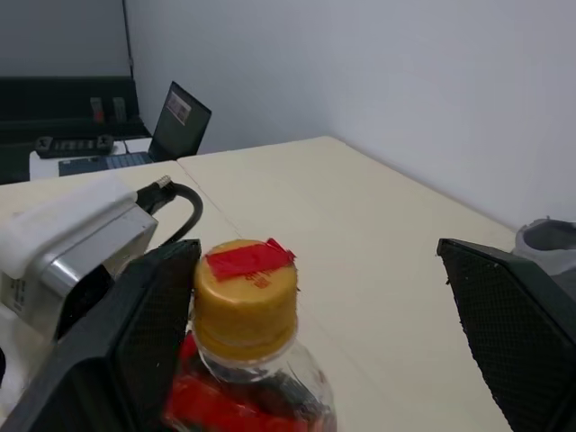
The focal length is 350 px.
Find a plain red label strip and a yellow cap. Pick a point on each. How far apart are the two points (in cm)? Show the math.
Plain red label strip: pixel (255, 258), depth ≈ 9.5 cm
Yellow cap: pixel (245, 314), depth ≈ 8.4 cm
Difference across the image ≈ 1.2 cm
Depth difference = 9.5 − 8.4 = 1.1 cm
Total distance = √(difference across the image² + depth difference²) = √(1.2² + 1.1²) = 1.6 cm
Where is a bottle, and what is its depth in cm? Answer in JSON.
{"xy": [247, 378], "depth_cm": 9.5}
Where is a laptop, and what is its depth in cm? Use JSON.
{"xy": [184, 117], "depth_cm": 89.0}
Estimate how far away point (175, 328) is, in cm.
7.8
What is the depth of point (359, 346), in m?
0.337
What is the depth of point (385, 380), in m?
0.308
